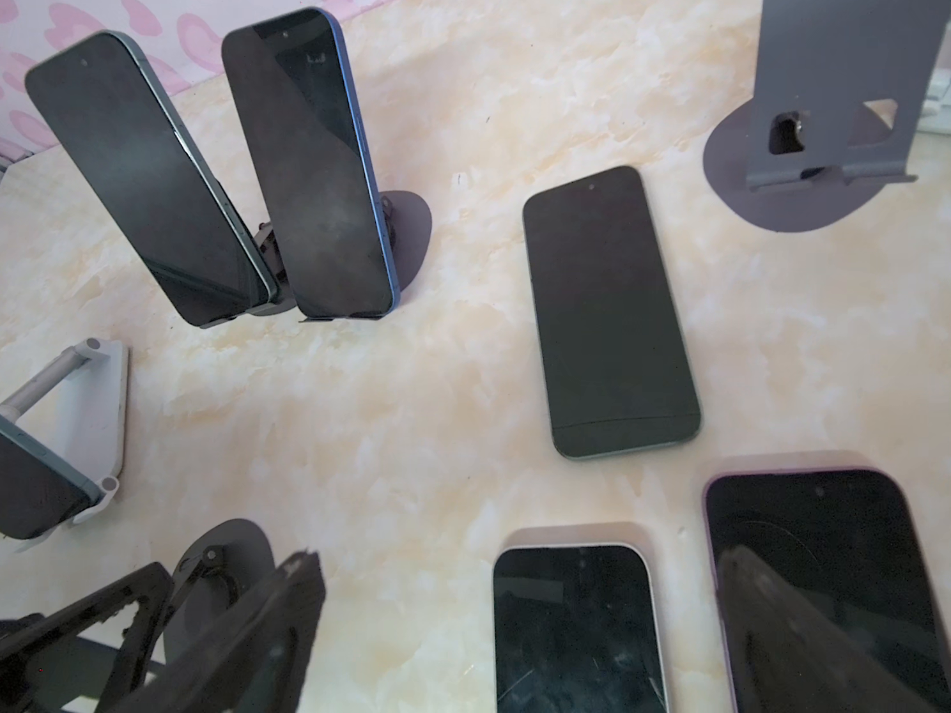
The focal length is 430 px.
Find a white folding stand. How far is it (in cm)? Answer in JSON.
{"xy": [91, 363], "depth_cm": 34.5}
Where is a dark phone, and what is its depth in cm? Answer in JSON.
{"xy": [283, 56], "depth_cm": 21.6}
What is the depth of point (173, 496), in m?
0.286
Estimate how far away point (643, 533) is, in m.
0.193
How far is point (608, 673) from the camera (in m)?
0.173
